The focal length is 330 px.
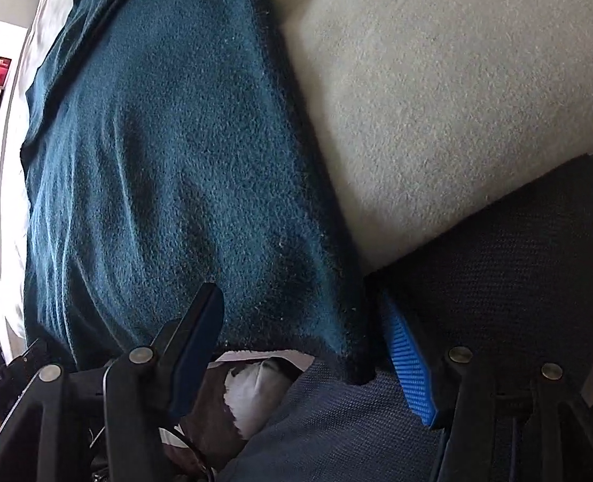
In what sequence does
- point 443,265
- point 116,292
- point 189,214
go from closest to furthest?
1. point 443,265
2. point 189,214
3. point 116,292

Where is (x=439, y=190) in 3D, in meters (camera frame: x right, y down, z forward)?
(0.048, -0.016, 0.102)

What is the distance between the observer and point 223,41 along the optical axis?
0.152 metres

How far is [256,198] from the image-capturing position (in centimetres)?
13.7

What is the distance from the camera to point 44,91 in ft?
1.088

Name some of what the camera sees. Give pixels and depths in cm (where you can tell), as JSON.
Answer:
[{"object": "bed", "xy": [495, 48], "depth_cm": 8.2}, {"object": "dark mesh chair", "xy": [522, 247]}]

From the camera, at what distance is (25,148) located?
0.389 m

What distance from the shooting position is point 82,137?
0.251 m

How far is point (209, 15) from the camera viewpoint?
160 mm

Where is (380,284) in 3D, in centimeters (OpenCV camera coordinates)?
(3.1, 1.6, 11.9)

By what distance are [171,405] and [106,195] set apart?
20.0 centimetres

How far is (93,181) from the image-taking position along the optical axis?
22.9 centimetres

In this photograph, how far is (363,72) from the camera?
112 mm

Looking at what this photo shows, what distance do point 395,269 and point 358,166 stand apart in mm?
41

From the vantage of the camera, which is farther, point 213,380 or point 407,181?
point 213,380

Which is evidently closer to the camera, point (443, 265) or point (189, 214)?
point (443, 265)

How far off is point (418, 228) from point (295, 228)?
0.046 metres

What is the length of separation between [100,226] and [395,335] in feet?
0.728
